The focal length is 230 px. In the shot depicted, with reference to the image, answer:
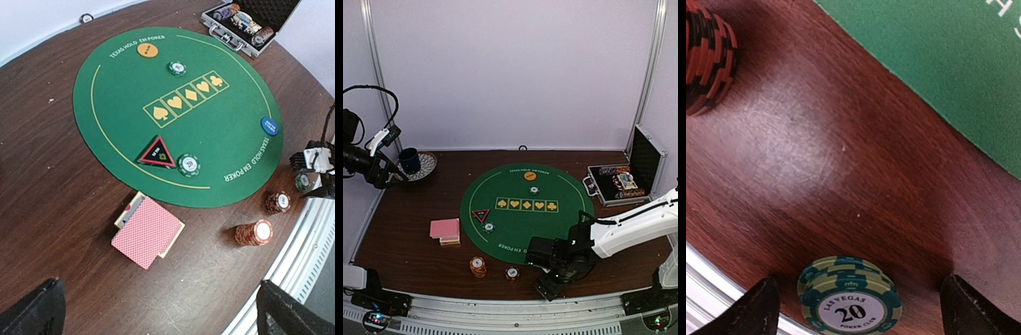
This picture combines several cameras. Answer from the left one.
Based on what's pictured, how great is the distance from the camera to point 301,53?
0.692 metres

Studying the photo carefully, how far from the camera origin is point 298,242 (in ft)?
1.396

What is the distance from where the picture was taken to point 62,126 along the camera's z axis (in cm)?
39.2

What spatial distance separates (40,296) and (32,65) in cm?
51.5

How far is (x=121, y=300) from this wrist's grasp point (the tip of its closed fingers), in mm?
274

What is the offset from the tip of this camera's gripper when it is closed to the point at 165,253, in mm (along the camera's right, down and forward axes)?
(1, 76, 253)

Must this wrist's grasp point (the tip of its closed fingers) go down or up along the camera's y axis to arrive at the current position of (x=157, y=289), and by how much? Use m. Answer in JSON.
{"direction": "down", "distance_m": 0.135}

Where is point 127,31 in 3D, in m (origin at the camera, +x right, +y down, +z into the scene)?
(-0.099, -0.352, 0.529)

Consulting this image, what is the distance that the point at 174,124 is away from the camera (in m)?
0.448

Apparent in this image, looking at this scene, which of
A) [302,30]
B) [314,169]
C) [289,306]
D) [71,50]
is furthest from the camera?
[302,30]

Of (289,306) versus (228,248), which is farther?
(228,248)

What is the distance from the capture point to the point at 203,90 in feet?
1.652

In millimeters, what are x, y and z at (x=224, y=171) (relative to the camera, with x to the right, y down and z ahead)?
(108, 7, 438)

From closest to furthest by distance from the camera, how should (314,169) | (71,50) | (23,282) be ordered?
(23,282) < (314,169) < (71,50)

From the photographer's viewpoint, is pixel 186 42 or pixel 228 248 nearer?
pixel 228 248

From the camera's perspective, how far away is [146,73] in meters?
0.481

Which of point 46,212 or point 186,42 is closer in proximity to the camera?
point 46,212

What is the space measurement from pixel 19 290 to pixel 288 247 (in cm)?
49.4

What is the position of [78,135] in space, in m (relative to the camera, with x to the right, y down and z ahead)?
(-0.158, -0.058, 0.394)

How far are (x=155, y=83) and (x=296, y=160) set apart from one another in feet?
1.064

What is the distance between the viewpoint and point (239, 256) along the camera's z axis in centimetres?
38.6

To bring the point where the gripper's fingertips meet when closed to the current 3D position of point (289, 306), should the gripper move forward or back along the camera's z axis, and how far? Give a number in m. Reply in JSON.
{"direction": "back", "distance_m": 0.025}

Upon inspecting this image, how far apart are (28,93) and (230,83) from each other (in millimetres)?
457

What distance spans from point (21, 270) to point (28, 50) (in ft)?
1.554

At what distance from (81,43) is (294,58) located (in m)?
0.697

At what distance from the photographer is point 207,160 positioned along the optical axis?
43.8 cm

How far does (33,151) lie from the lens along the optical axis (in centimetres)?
36.2
